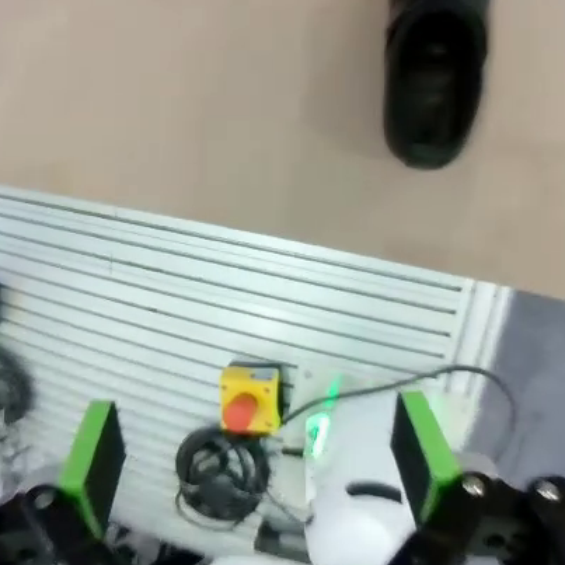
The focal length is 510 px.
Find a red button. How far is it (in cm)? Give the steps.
Location: (239, 414)
Endpoints: (231, 429), (247, 393)
Apparent size = √((247 - 231)² + (429 - 393)²) = 39 px
Real size ≈ 4.9 cm
Distance from the camera = focal length · real size / apparent size = 510 · 4.9 / 39 = 64.1 cm
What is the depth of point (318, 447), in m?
0.58
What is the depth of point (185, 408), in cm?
73.6
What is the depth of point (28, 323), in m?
0.79
